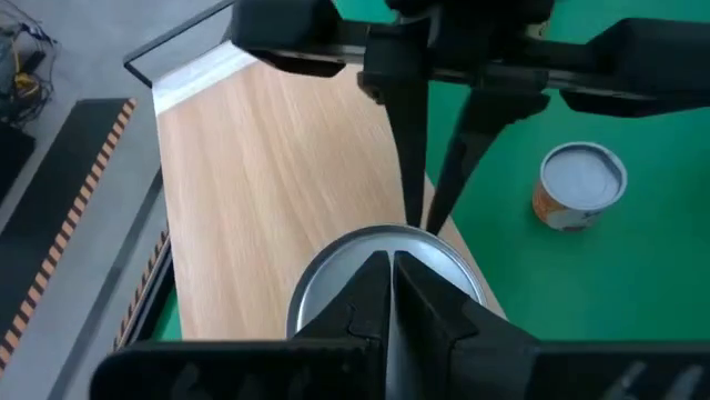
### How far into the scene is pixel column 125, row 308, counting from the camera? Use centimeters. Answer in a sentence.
The range from the camera to pixel column 125, row 308 is 147 cm.

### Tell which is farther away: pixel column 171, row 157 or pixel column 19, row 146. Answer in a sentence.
Between pixel column 19, row 146 and pixel column 171, row 157, the one that lies farther from the camera is pixel column 19, row 146.

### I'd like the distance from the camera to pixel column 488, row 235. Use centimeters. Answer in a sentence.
From where the picture was taken, pixel column 488, row 235 is about 36 cm away.

